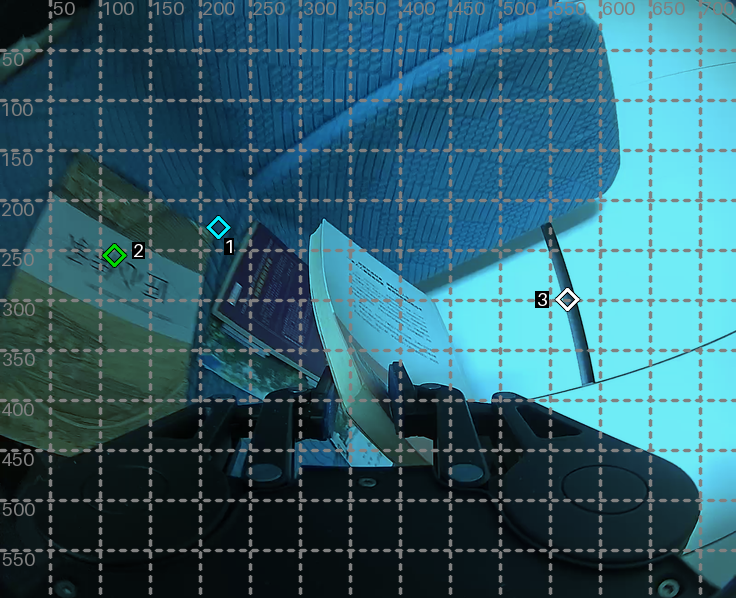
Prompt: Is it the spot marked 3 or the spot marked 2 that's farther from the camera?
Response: the spot marked 3

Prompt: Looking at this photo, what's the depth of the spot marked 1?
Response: 387 mm

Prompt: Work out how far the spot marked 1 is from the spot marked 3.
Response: 588 mm

